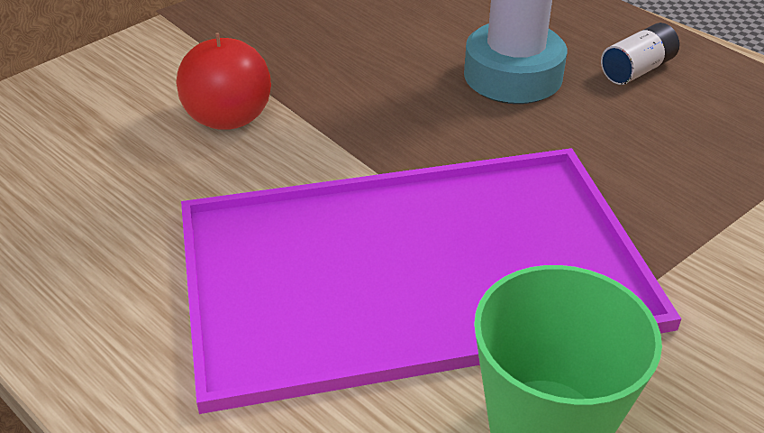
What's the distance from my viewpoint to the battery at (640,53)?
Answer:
Approximately 71.1 centimeters
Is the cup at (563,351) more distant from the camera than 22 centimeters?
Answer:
Yes
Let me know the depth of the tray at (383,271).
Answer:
Approximately 55.8 centimeters
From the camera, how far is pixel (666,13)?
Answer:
Approximately 277.6 centimeters
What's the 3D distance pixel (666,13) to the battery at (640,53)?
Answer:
Approximately 223.2 centimeters
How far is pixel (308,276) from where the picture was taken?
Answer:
Approximately 55.5 centimeters
